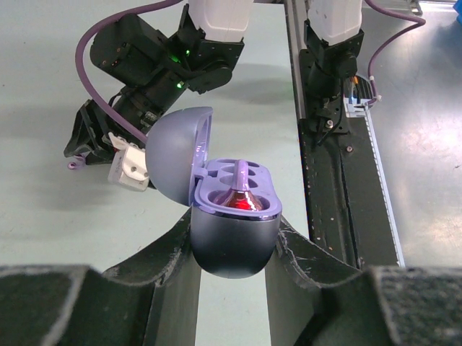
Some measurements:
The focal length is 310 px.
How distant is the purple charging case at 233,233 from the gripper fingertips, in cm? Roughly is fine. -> 6 cm
